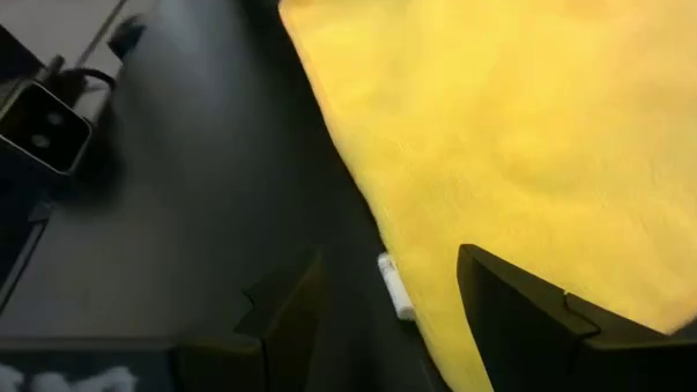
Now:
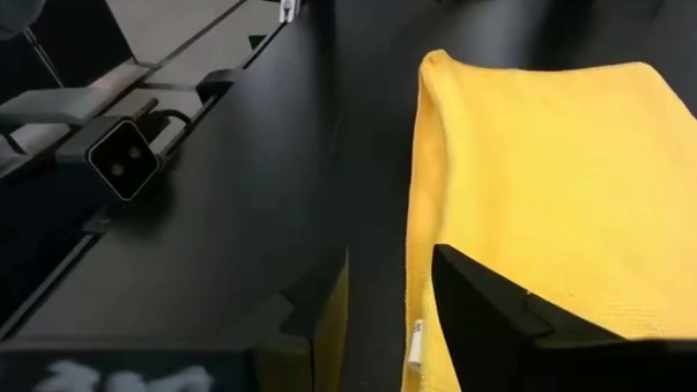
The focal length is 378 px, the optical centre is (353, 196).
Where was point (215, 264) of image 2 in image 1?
[186, 205]
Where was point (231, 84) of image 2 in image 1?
[143, 30]
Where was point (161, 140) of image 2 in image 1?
[86, 102]
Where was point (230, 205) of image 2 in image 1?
[184, 144]
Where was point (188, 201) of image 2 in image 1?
[137, 155]
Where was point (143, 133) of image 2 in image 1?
[58, 95]
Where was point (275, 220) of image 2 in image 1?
[238, 143]
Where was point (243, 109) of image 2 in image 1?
[167, 49]
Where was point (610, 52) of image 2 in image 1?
out of view
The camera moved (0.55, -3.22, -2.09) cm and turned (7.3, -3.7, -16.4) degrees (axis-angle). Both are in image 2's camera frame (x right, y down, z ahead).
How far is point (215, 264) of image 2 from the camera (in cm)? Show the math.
In image 1: (186, 205)
Lens distortion: small
With the camera's turn undone = (186, 205) rotated by (-7.3, 3.7, 16.4) degrees = (211, 209)
Shift in y = 209 - 264 = -55 px
Pixels from centre = 209 - 196 = 13 px
Depth = (focal length * move down - pixels from centre * move ahead) / shift = (378 * (-3.22) - 13 * (-2.09)) / (-55) = (-1217.16 - (-27.17)) / (-55) = -1189.99 / (-55) = 21.6 cm
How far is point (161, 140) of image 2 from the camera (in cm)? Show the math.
In image 1: (86, 102)
Lens distortion: small
With the camera's turn undone = (86, 102) rotated by (-7.3, 3.7, 16.4) degrees = (156, 91)
Shift in y = 91 - 140 = -49 px
Pixels from centre = 91 - 196 = -105 px
Depth = (focal length * move down - pixels from centre * move ahead) / shift = (378 * (-3.22) - (-105) * (-2.09)) / (-49) = (-1217.16 - 219.45) / (-49) = -1436.61 / (-49) = 29.3 cm
